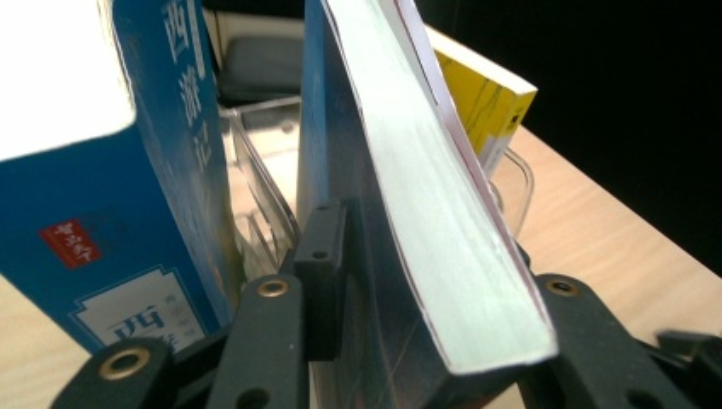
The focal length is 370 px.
[request] which one is more distant pixel x=481, y=43 or pixel x=194, y=31
[reply] Pixel x=481, y=43 is further.
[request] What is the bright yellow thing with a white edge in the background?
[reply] A book
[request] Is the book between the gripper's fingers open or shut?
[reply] It is shut.
[request] In terms of depth, which comes first from the camera: pixel x=469, y=125 or pixel x=598, y=227?
[reply] Pixel x=469, y=125 is the nearer one.
[request] Is pixel x=549, y=193 more remote from the camera than the yellow book at x=489, y=111?
[reply] Yes
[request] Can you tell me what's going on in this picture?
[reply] A black robotic gripper is holding a book upright above a light wooden table, with a blue book with Chinese characters on the left and a yellow one behind.
